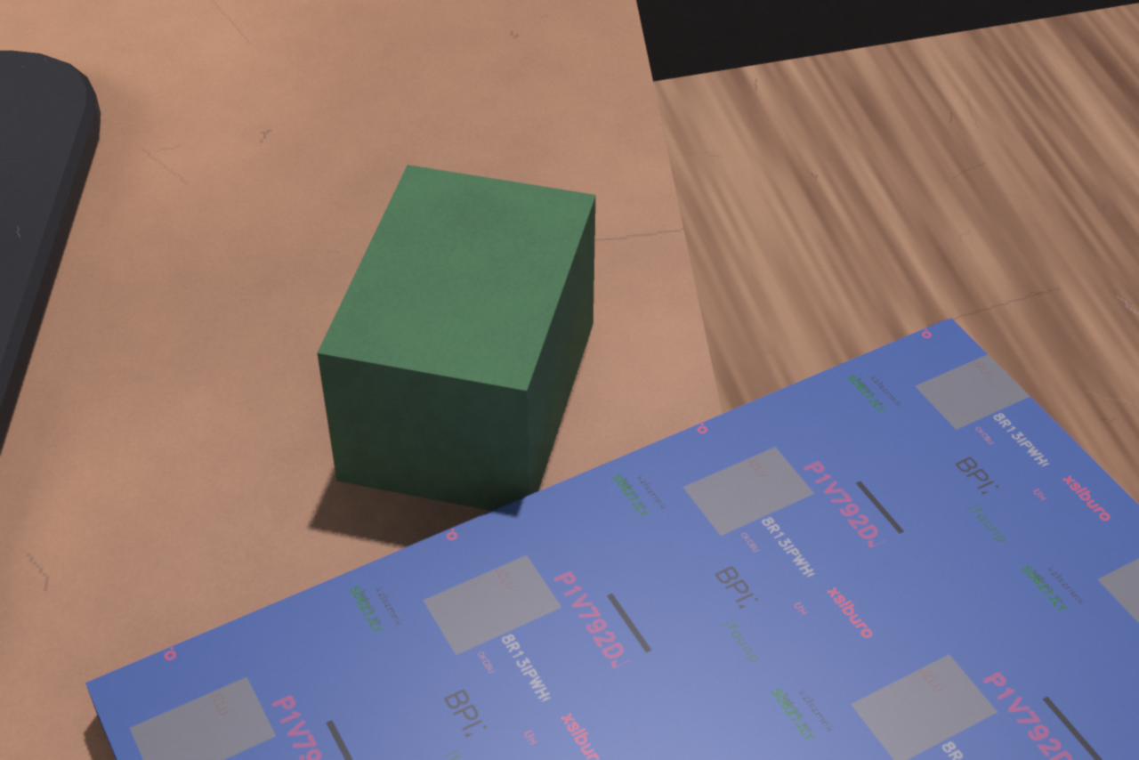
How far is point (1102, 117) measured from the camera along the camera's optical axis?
0.43 metres

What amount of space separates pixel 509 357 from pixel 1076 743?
0.12 metres

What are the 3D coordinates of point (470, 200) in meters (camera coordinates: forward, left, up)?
(0.353, 0.021, 0.038)

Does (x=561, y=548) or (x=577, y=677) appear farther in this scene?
(x=561, y=548)

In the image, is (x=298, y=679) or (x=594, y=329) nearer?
(x=298, y=679)

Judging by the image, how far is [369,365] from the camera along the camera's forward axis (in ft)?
1.05

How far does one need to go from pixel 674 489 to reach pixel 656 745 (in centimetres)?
5.8

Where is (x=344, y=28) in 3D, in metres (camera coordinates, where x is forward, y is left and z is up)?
(0.460, 0.062, 0.096)

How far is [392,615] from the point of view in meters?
0.31

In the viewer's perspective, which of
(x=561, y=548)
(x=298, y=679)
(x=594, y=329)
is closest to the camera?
(x=298, y=679)

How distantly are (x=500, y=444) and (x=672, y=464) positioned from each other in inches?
1.41

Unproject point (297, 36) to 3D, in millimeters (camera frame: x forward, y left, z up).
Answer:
(458, 74, 94)

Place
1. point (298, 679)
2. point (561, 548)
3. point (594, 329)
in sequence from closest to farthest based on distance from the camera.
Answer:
point (298, 679), point (561, 548), point (594, 329)

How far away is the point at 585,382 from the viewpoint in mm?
370

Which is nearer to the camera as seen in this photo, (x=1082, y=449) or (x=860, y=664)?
(x=860, y=664)

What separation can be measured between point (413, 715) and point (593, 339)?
11.1 cm

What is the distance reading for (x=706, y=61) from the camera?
859 millimetres

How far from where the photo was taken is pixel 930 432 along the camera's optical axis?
344 mm

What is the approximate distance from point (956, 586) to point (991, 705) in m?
0.03

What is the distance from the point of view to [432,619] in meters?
0.31

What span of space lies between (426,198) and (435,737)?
0.384 ft

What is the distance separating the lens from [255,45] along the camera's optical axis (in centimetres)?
45.5

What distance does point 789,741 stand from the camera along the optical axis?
29.5cm
